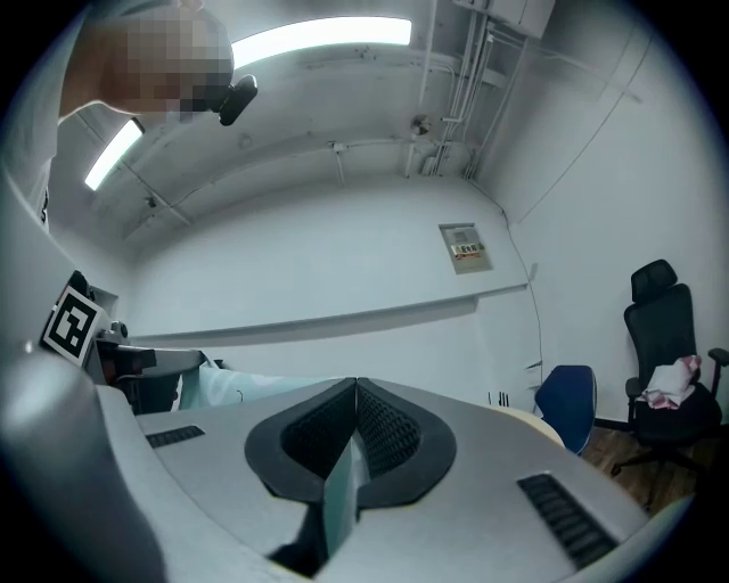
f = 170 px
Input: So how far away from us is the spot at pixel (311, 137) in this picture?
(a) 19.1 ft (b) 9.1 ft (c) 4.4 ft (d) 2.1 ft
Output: (c) 4.4 ft
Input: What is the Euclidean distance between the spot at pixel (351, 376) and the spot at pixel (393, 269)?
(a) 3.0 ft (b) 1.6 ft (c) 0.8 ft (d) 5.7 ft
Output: (a) 3.0 ft
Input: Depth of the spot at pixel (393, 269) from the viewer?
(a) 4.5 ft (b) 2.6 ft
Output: (a) 4.5 ft
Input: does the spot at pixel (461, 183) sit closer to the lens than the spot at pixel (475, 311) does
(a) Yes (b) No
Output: (b) No
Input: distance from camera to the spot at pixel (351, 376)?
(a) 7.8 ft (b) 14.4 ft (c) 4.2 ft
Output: (c) 4.2 ft
